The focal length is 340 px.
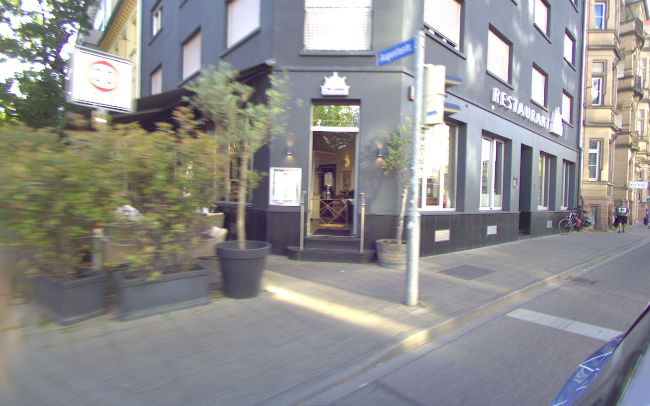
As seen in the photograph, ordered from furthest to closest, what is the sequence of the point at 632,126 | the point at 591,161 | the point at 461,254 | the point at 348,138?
the point at 632,126 > the point at 591,161 > the point at 348,138 > the point at 461,254

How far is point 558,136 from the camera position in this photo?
1459cm

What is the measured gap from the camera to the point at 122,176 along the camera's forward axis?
3.68 metres

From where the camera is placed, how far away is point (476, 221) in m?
9.39

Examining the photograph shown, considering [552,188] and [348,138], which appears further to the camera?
[552,188]

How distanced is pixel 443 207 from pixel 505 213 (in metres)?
3.46

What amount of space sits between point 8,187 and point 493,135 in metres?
11.6

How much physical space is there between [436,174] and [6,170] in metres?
9.22

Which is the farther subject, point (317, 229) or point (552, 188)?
point (552, 188)

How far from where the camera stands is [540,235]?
1310 centimetres

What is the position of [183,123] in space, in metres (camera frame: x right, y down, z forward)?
(-1.52, -0.81, 3.75)

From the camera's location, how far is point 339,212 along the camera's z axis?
483 inches

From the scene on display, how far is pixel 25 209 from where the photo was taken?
3312 mm

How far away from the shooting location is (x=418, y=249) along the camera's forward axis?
25.0 feet

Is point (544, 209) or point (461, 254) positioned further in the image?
point (544, 209)

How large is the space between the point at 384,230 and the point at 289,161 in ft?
8.09

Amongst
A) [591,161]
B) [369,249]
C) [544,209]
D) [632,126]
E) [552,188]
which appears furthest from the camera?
[632,126]

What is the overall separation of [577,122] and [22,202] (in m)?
21.0

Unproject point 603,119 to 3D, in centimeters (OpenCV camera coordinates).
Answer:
(1469, -398, 1749)

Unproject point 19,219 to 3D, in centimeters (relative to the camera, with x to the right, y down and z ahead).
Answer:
(-325, 21, 363)

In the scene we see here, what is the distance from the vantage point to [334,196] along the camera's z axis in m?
12.5

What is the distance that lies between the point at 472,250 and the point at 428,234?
186 centimetres

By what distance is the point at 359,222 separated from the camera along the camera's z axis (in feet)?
23.4
